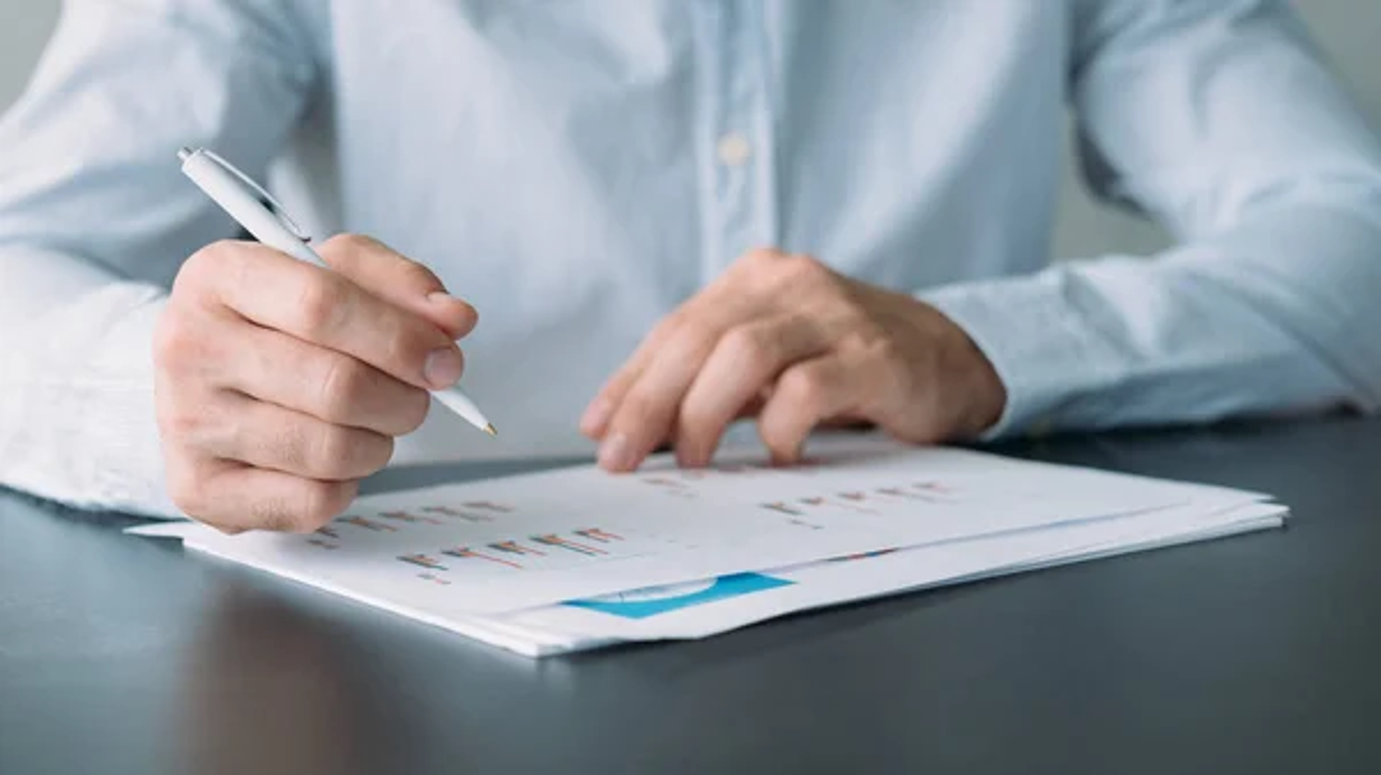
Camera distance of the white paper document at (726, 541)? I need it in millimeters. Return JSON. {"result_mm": 755}
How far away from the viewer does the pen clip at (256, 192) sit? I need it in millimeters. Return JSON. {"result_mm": 771}
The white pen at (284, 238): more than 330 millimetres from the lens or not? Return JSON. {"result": true}
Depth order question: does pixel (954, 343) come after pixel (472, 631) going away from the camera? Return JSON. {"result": true}
